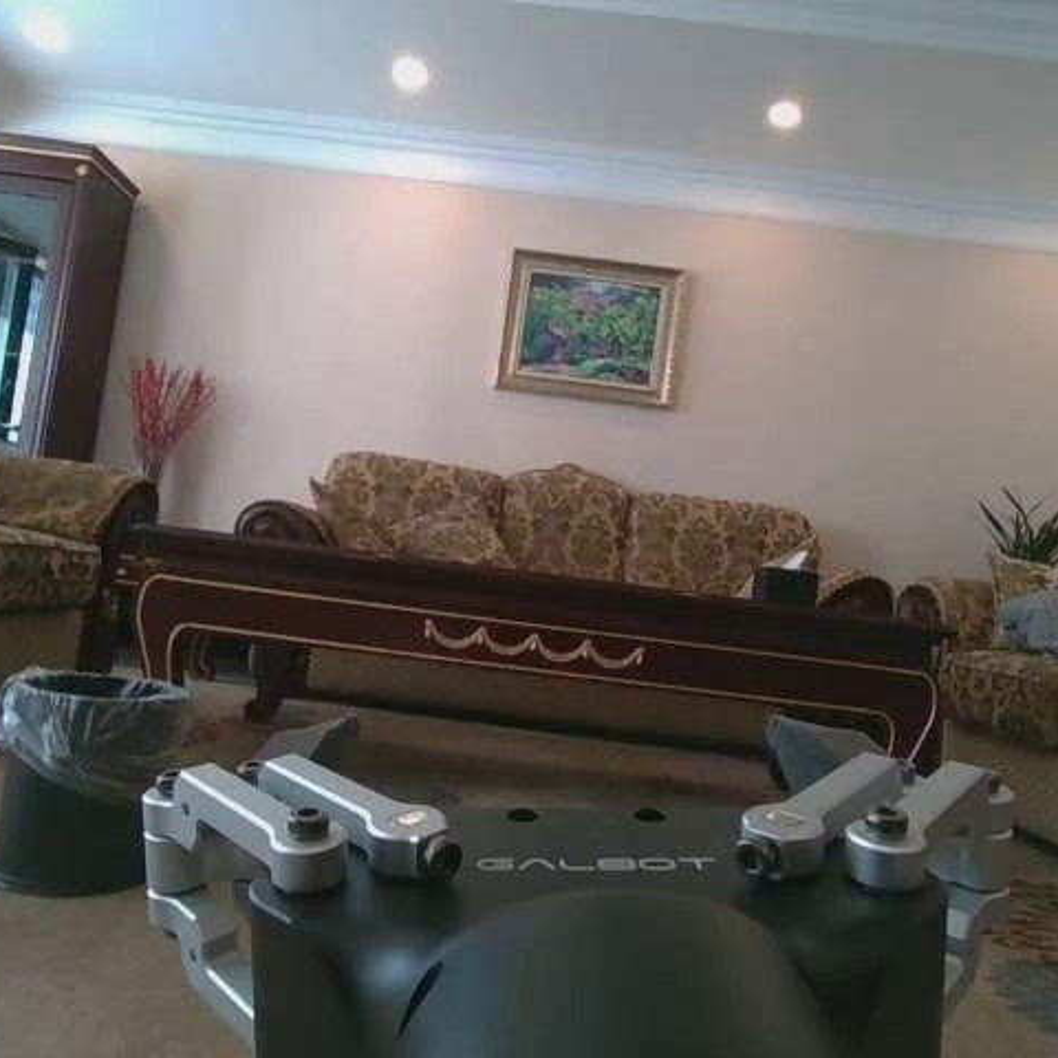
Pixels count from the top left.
Quick check: the framed painting near (589, 325) wider than 50 cm? (Y/N)
Y.
